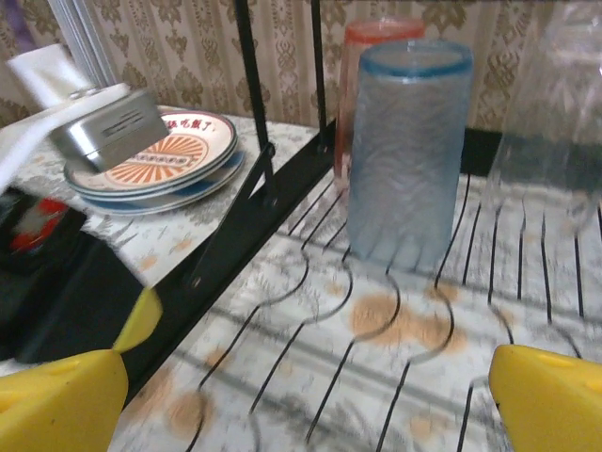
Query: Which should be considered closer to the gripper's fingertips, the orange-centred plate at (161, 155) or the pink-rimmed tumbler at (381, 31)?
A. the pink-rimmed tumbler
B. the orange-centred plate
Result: A.
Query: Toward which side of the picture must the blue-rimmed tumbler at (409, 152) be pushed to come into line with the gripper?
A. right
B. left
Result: B.
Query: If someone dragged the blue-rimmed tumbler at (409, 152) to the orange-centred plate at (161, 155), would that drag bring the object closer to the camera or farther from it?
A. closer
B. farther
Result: B.
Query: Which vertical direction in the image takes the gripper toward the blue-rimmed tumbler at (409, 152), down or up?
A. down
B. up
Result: B.
